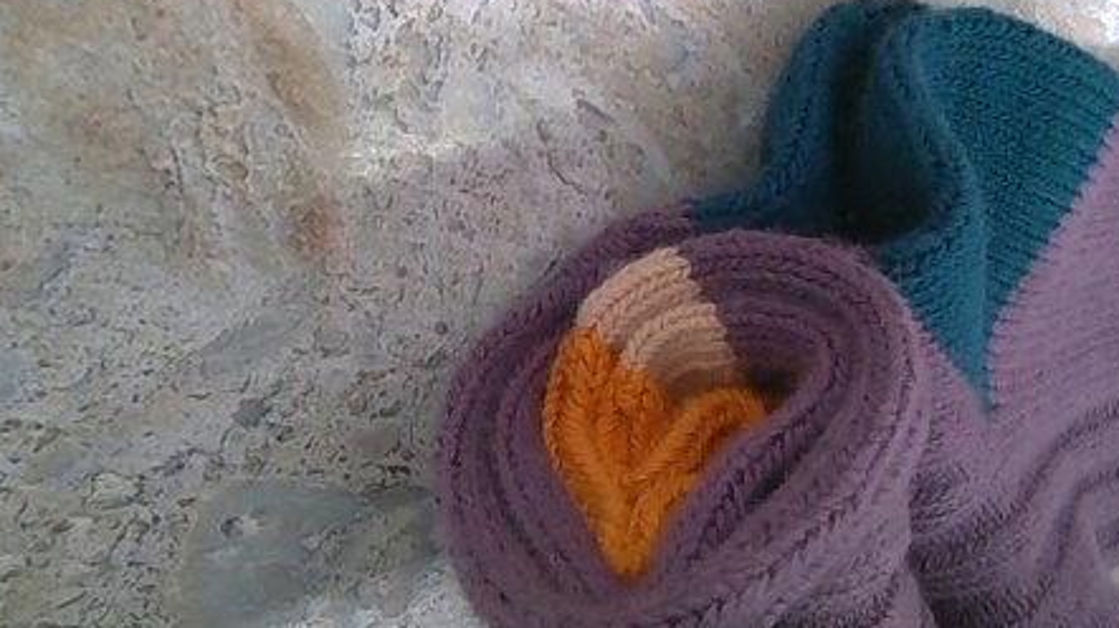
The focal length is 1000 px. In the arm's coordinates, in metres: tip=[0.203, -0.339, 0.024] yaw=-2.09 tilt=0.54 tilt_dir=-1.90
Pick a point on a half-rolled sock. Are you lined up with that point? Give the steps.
Half-rolled sock: at (831, 403)
Going straight down, the gripper lands at: (558, 502)
Error right in the image ≈ 0.010 m
Error up in the image ≈ 0.025 m
Image right, in the arm's axes = (cos(yaw), sin(yaw)) = (cos(-2.09), sin(-2.09)) = (-0.496, -0.868)
Image up, in the arm's axes = (-sin(yaw), cos(yaw)) = (0.868, -0.496)
Move = error right × image right + error up × image up = 0.010 × (-0.496, -0.868) + 0.025 × (0.868, -0.496) = (0.017, -0.021) m
Target = tip + move = (0.203, -0.339) + (0.017, -0.021) = (0.220, -0.360) m
Distance to move = √(0.017² + (-0.021)²) = 0.027 m
Lined up (within 0.02 m)? 0.027 ≥ 0.02, so no
